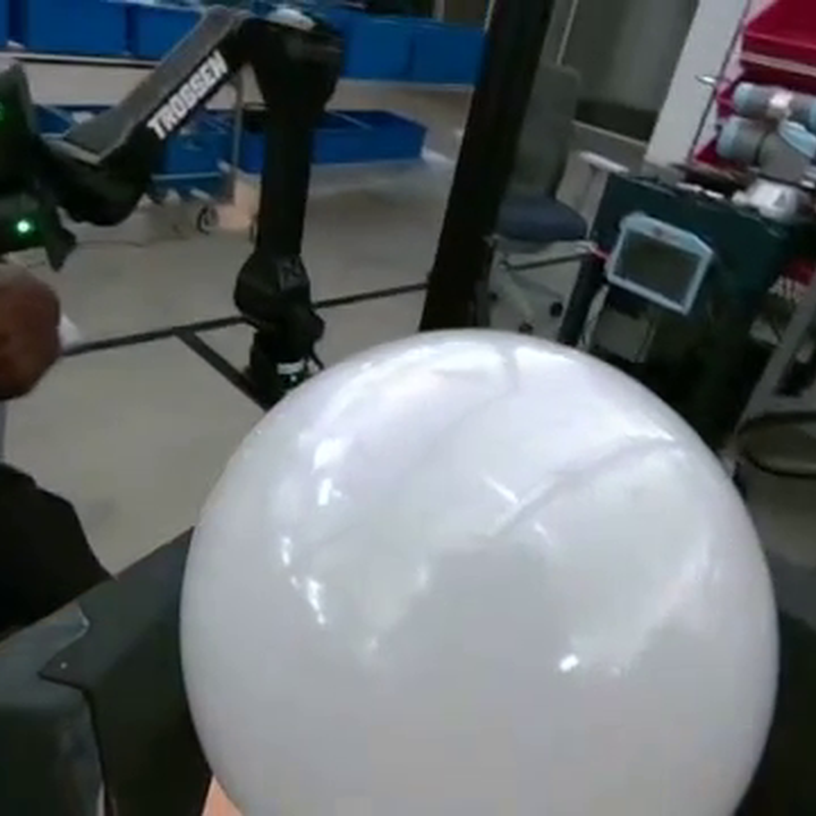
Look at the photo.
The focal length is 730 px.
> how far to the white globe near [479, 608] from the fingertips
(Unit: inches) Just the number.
1.7
